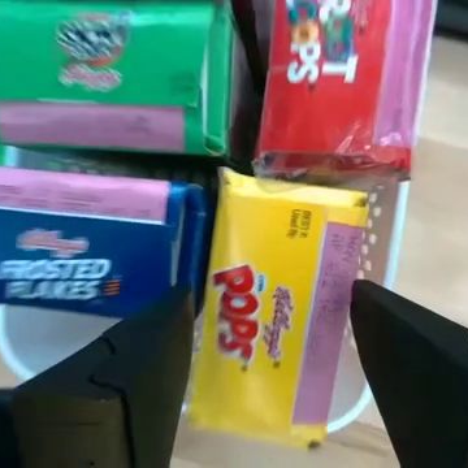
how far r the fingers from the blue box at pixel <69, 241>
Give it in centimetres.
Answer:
5.9 cm
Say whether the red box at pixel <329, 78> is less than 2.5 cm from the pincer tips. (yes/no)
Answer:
no
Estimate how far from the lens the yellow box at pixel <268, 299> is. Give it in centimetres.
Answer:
10.7 cm
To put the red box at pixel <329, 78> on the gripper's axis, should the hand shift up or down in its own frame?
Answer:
up
